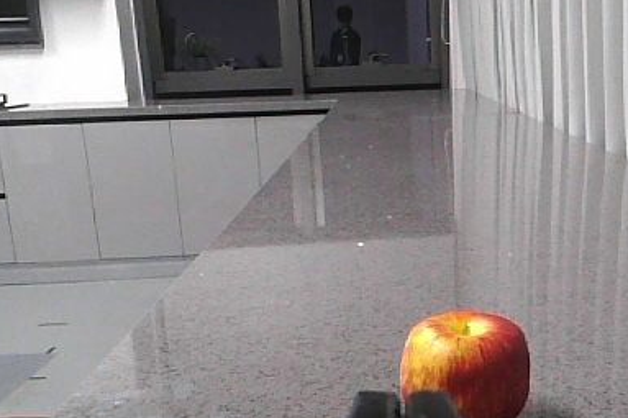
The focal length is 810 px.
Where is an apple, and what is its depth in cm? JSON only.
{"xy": [464, 368], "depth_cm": 41.6}
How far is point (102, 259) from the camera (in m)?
3.968
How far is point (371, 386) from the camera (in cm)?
52.5
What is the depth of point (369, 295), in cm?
72.3
